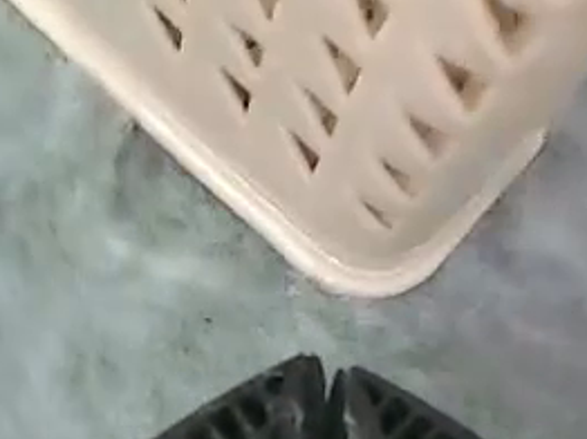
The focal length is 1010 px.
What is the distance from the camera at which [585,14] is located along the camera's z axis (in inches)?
4.32

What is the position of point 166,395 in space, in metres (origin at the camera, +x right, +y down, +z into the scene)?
(-0.022, 0.031, 0.185)

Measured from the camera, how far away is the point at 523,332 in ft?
0.66

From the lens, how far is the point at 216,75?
0.18 meters

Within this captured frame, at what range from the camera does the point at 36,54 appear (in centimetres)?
20.6

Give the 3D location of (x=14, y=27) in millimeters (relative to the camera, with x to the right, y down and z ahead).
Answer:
(-54, -38, 207)

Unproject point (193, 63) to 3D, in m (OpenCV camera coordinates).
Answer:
(-0.017, -0.027, 0.178)

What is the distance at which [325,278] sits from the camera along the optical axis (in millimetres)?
197

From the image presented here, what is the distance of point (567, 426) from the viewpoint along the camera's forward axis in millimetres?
195

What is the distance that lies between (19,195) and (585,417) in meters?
0.12

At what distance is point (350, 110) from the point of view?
0.15 m

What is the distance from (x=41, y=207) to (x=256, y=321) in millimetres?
45

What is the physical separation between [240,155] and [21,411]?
0.193 ft

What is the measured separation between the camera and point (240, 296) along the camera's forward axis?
0.637 feet

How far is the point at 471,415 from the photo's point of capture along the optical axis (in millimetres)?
192

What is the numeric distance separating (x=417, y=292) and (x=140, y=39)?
7.2 cm

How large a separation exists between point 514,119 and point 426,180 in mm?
23
